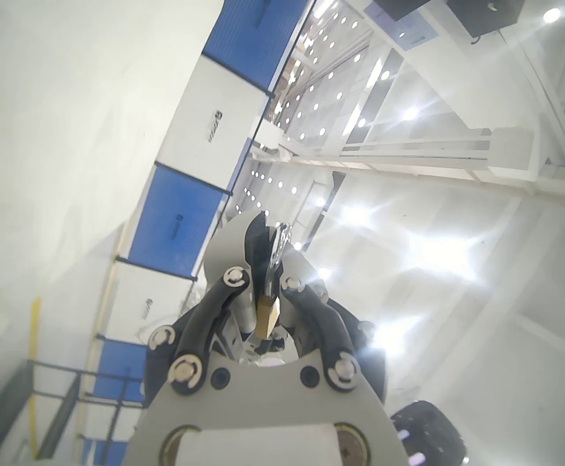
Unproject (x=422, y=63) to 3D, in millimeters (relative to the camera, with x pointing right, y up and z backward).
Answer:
(2125, 2428, -2816)

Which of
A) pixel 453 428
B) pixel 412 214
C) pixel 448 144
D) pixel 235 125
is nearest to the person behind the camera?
pixel 453 428

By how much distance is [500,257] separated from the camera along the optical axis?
142.34 inches

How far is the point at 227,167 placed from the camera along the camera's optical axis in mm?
2877

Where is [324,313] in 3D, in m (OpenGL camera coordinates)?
(0.019, -0.031, -0.080)

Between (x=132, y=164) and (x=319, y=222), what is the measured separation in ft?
19.993

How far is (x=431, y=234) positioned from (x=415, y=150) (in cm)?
177.6

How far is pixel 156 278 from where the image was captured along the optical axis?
3153 mm

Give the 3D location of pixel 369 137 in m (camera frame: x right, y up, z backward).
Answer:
(2.280, 2.300, -4.983)

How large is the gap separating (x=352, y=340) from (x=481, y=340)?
215.95 inches

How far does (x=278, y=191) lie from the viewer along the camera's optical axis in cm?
719.5

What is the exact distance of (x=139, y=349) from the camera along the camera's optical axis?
343.7 centimetres

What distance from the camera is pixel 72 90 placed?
161mm

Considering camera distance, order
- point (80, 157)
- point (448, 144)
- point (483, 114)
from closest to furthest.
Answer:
point (80, 157) < point (483, 114) < point (448, 144)

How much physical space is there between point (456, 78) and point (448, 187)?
2.243m

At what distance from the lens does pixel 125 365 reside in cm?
345.3

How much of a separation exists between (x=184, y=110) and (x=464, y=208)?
206.75 inches

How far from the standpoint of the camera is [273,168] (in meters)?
7.307

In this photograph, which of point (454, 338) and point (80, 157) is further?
point (454, 338)

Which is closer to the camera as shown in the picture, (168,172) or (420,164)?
(168,172)

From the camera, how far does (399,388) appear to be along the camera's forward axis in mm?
4462

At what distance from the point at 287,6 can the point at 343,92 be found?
3950mm
